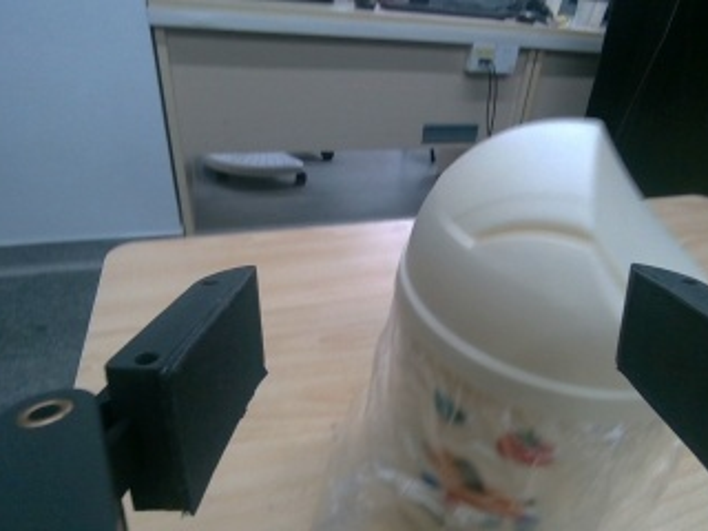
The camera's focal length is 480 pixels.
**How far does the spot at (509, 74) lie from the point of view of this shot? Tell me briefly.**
Looks like 1.59m.

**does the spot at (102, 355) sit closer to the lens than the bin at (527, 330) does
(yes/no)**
No

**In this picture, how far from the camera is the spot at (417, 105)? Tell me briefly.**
I'd say 1.57m.

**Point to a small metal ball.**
I can't find the small metal ball in this picture.

